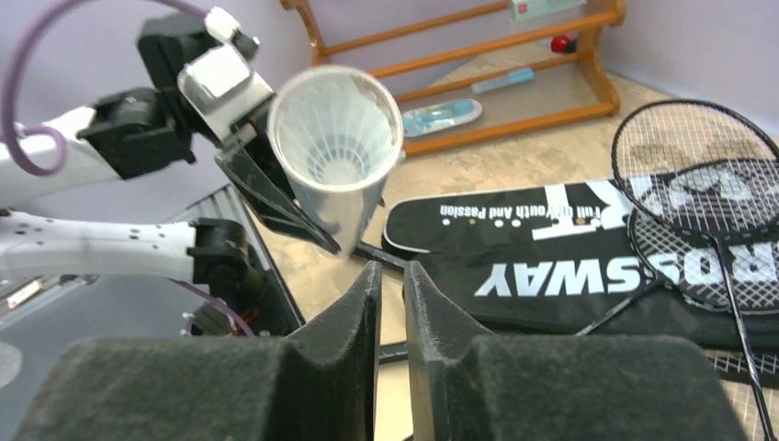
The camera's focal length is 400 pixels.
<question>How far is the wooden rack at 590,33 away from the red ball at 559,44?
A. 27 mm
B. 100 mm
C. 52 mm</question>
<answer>B</answer>
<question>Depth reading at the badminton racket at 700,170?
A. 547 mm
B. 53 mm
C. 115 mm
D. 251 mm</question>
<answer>A</answer>
